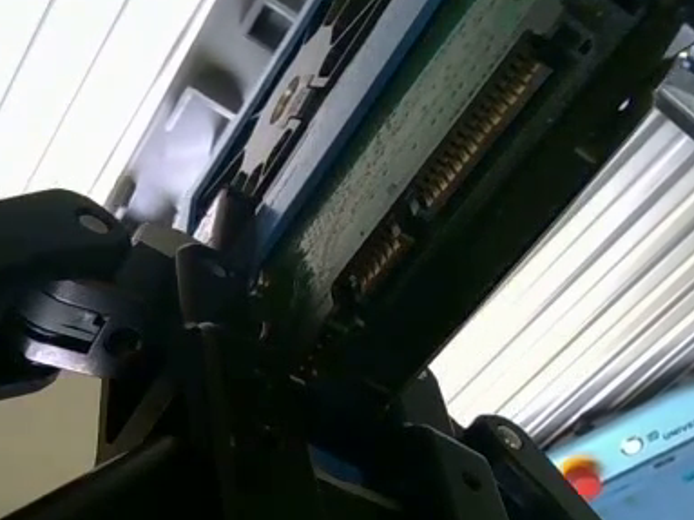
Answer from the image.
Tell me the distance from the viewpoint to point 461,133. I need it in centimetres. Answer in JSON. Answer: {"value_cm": 10.3}
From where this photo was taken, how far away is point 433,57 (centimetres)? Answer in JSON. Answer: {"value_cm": 11.5}
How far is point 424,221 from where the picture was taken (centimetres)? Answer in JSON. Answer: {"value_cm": 10.4}
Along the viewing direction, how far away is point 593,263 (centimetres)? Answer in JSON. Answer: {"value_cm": 55.6}
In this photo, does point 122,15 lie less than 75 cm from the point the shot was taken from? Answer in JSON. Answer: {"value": true}
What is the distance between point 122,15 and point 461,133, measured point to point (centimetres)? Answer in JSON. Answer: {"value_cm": 40.9}
